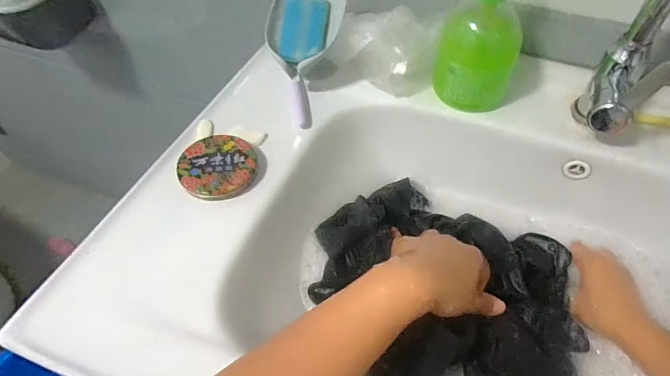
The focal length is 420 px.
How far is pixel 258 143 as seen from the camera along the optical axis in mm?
436

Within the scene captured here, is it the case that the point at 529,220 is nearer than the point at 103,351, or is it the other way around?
the point at 103,351

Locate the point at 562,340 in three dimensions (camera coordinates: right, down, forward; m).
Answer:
(0.223, 0.150, 0.391)

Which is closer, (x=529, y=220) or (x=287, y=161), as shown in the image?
(x=287, y=161)

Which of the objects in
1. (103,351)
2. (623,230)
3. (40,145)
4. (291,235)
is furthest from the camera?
(40,145)

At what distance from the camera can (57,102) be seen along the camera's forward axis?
150.5 cm

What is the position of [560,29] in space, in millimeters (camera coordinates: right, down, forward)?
(252, -177, 445)

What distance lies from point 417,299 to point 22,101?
61.72 inches

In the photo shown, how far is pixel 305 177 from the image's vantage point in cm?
43.7

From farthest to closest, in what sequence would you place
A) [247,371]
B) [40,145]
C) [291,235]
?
[40,145] → [291,235] → [247,371]

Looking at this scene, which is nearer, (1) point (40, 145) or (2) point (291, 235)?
(2) point (291, 235)

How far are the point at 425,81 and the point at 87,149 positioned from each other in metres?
1.51

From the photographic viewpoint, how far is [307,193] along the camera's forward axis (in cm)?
43.8

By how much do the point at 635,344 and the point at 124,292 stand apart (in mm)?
430

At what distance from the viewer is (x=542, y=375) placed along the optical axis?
1.156 feet

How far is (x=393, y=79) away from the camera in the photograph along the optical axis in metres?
0.46

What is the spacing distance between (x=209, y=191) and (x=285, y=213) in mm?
72

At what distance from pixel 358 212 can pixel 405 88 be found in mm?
152

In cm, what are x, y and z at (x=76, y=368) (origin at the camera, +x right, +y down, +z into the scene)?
(-17.7, 12.4, 30.7)

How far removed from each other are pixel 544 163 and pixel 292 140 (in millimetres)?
291

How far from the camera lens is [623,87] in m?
0.38

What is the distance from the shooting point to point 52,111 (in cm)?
149.2

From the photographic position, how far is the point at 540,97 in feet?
1.51
